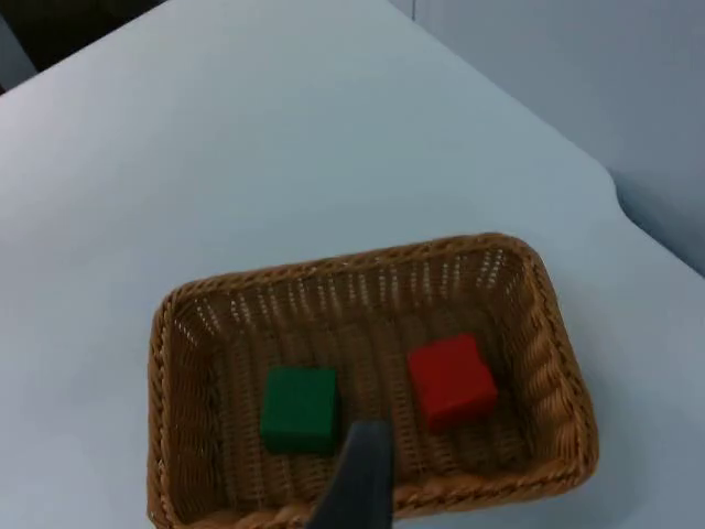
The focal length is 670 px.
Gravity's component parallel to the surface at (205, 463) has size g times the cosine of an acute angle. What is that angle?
21°.

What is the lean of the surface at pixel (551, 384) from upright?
16°.

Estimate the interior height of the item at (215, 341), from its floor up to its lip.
56 millimetres.

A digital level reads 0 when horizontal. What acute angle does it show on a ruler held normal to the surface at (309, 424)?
88°.

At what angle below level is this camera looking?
60°.

